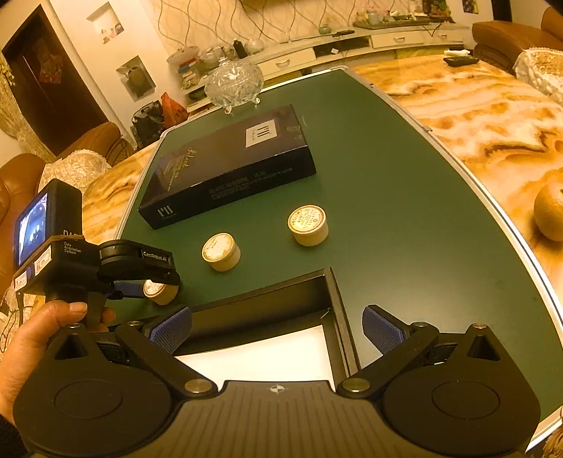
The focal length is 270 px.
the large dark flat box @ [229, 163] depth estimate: 366 millimeters
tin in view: true
